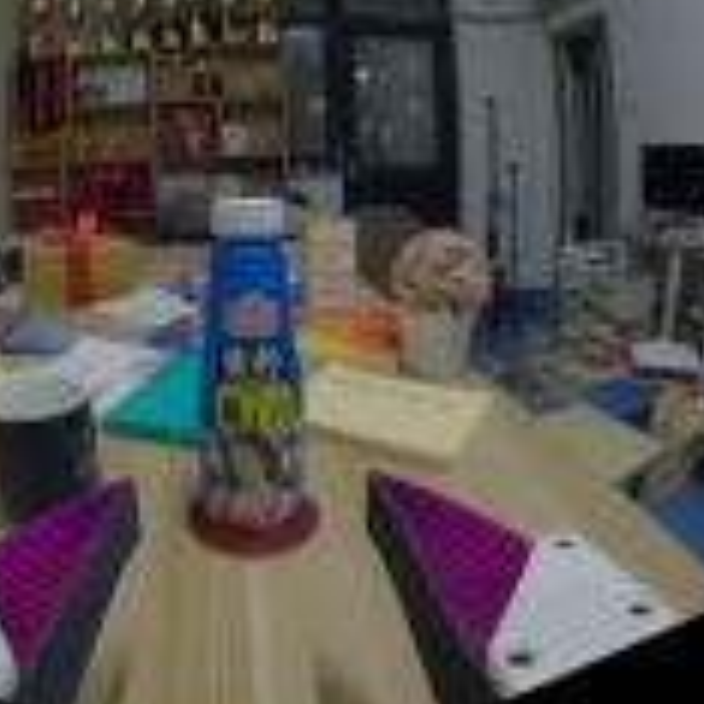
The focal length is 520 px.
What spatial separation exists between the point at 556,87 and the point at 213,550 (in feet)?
13.78

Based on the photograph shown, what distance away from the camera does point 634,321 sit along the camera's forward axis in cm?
210.7

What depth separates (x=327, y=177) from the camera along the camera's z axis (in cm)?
340.8

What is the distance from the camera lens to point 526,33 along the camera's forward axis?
336.5 centimetres

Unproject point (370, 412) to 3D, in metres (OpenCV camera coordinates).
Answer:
(0.018, 0.056, 0.490)

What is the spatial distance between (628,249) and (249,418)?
3.19 m

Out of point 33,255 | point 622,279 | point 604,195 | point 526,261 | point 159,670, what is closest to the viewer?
point 159,670

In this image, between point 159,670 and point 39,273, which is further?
point 39,273

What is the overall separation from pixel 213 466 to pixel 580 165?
406.3cm

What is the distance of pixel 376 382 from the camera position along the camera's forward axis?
0.56 m

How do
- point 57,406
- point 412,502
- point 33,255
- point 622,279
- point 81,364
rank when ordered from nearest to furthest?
1. point 412,502
2. point 57,406
3. point 81,364
4. point 33,255
5. point 622,279

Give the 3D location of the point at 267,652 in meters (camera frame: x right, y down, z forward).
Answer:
(-0.034, 0.153, 0.231)

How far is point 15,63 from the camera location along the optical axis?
98.61 inches

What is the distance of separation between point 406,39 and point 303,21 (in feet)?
2.46

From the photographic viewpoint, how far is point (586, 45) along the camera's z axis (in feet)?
10.17

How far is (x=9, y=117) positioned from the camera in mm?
2564

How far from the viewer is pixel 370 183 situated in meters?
3.56

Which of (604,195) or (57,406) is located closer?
(57,406)

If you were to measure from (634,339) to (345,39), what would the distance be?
269.7 cm

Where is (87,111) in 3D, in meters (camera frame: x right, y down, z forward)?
(-1.654, -1.518, 2.783)

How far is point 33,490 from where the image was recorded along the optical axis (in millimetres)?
269

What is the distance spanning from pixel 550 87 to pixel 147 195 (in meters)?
3.14

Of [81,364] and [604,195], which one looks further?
[604,195]
